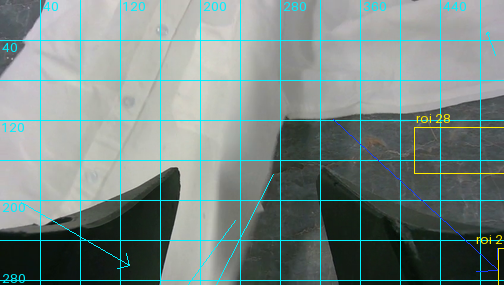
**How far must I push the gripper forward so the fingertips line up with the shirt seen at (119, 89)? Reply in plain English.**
Along where the gripper points, the separation between its tips and the shirt seen at (119, 89) is 13.5 centimeters.

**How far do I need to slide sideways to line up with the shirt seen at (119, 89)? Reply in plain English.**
The side-to-side move that centers the gripper on the shirt seen at (119, 89) is 13.9 centimeters left.

